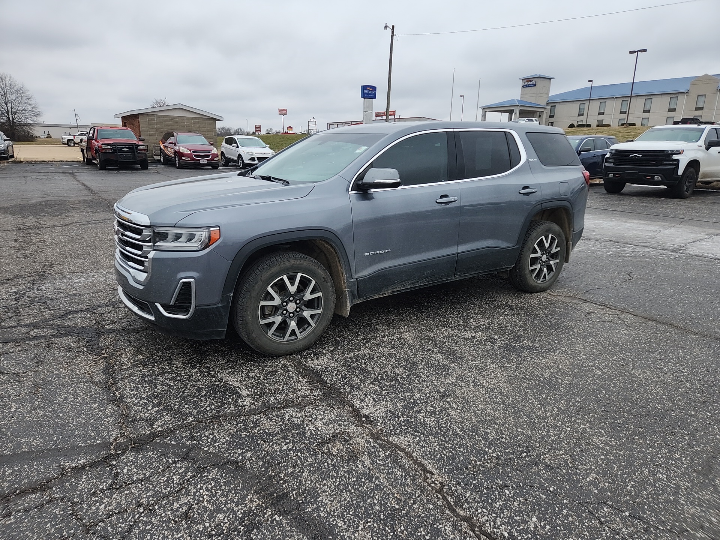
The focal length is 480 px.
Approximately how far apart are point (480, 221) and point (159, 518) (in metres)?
3.47

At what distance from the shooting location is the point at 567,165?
212 inches

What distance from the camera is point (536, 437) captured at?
8.97ft

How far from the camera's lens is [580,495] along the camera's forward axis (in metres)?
2.29

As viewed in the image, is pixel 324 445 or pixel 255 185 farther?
pixel 255 185

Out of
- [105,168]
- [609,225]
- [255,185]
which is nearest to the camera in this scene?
[255,185]

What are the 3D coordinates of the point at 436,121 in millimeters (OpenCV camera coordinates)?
(718, -1399, 4492)

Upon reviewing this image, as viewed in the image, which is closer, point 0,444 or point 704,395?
point 0,444

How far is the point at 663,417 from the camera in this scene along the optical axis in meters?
2.95

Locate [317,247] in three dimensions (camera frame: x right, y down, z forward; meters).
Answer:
(-0.34, -0.18, 3.78)

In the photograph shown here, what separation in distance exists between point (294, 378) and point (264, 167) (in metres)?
2.31

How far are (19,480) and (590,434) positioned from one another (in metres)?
3.02

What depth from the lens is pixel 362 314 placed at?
4.59m

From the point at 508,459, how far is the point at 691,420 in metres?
1.30

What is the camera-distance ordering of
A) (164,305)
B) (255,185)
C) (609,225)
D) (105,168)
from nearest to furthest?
1. (164,305)
2. (255,185)
3. (609,225)
4. (105,168)

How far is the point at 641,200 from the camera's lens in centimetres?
1366

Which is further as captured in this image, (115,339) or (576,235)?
(576,235)

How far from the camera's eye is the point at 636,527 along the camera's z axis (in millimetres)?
2111

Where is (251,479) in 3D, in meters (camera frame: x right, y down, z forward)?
(-0.54, 1.04, 2.37)

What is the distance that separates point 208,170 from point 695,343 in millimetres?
22998

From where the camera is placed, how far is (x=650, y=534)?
2.07 metres

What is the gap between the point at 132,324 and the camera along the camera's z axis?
418cm

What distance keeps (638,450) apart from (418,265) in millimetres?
2090
